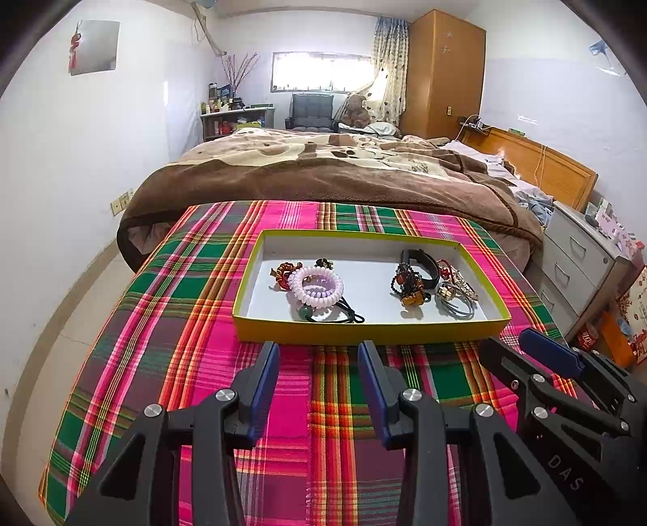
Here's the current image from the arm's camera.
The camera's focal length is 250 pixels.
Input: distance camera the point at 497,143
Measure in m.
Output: I'd estimate 1.358m.
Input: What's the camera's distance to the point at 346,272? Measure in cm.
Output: I'd estimate 29.9cm.
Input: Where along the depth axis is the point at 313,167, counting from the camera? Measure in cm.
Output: Its depth is about 82.3cm.
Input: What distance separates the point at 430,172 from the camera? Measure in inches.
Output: 40.6in.
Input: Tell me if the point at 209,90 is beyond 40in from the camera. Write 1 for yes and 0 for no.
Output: 1
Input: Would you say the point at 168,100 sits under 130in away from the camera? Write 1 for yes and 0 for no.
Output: 1
